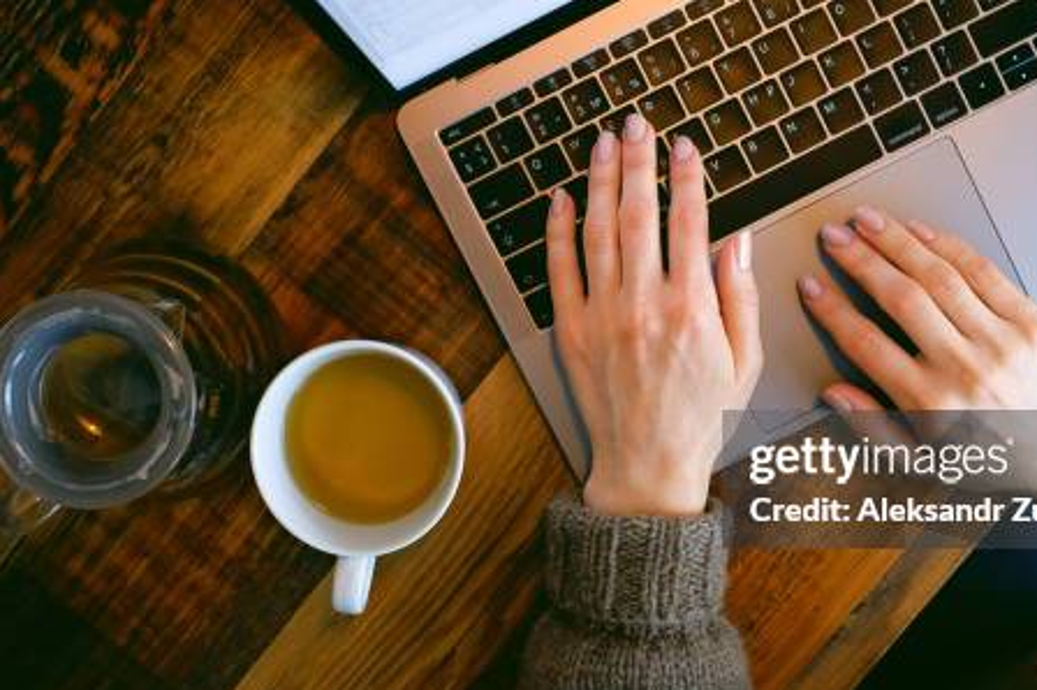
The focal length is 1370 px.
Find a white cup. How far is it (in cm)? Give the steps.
Position in the image: (325, 524)
Edge pixels: (332, 343), (359, 612)
Apparent size = √((359 − 332)² + (612 − 343)²) = 270 px
Actual size ≈ 11.7 cm
Depth = focal length × actual size / apparent size = 1370 × 11.7 / 270 = 59.4 cm
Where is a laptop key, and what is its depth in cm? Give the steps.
Position in the image: (792, 181)
Edge pixels: (709, 223), (873, 140)
Apparent size = √((873 − 709)² + (223 − 140)²) = 184 px
Actual size ≈ 8.4 cm
Depth = focal length × actual size / apparent size = 1370 × 8.4 / 184 = 62.5 cm
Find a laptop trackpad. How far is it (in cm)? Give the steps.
Position in the image: (802, 255)
Edge pixels: (753, 415), (957, 149)
Apparent size = √((957 − 753)² + (415 − 149)²) = 335 px
Actual size ≈ 15.5 cm
Depth = focal length × actual size / apparent size = 1370 × 15.5 / 335 = 63.4 cm
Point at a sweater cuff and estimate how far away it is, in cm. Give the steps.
Position in the image: (635, 566)
Edge pixels: (547, 554), (725, 580)
Apparent size = √((725 − 547)² + (580 − 554)²) = 180 px
Actual size ≈ 8.0 cm
Depth = focal length × actual size / apparent size = 1370 × 8.0 / 180 = 60.9 cm
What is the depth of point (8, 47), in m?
0.623
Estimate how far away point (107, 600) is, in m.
0.640
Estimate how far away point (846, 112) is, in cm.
61.6
